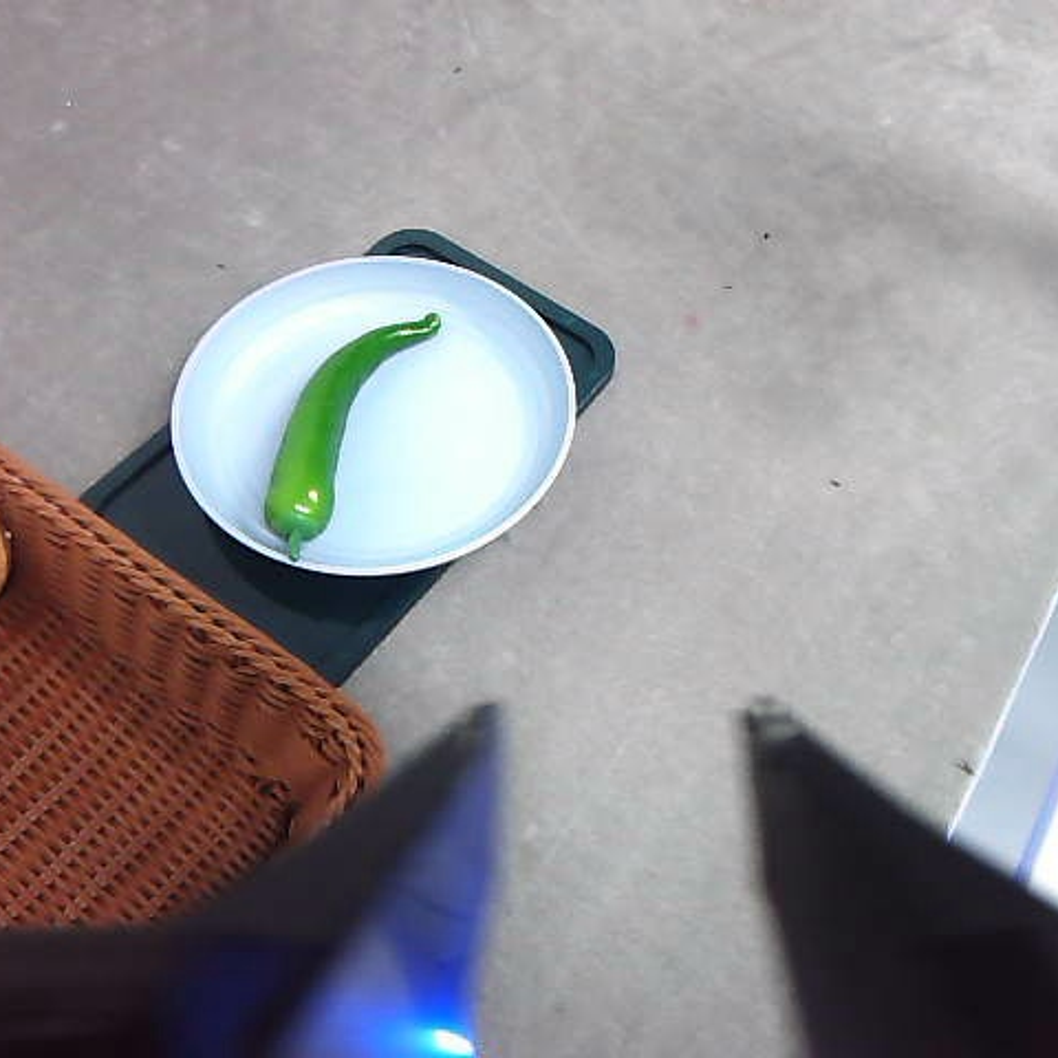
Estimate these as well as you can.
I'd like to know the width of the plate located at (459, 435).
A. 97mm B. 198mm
B
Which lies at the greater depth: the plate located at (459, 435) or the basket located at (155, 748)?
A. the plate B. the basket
A
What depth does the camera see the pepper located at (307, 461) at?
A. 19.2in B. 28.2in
A
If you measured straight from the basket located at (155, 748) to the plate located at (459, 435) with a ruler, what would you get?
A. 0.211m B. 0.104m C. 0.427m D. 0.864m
A
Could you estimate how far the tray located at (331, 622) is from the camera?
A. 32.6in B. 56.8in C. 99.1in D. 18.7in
D
